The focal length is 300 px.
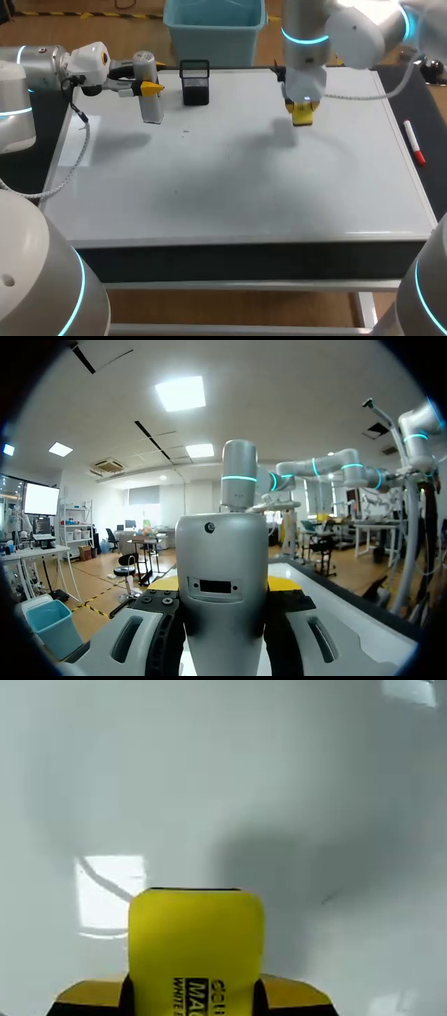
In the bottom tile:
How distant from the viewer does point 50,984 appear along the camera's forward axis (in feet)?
0.645

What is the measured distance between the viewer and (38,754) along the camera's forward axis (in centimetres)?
18.0

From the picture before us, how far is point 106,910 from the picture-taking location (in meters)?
0.189

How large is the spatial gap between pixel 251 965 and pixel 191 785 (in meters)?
0.120

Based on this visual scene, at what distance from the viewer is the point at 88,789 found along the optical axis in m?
0.181

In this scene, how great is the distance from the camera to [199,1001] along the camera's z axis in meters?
0.089

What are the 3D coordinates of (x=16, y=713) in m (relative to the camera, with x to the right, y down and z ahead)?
(-0.162, -0.109, 0.177)

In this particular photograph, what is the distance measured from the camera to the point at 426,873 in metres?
0.180

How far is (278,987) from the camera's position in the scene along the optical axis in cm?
8.9

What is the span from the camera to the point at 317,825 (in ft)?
0.590

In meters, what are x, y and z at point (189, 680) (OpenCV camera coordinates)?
(-0.020, -0.110, 0.173)

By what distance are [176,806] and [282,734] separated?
0.081 m

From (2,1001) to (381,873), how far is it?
1.142 ft

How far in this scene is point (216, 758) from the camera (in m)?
0.177

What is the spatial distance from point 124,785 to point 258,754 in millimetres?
87

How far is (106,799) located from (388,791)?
0.188 meters

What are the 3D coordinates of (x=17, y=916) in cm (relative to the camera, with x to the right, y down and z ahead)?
(-16.3, 5.5, 19.2)

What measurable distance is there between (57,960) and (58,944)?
1.5 centimetres
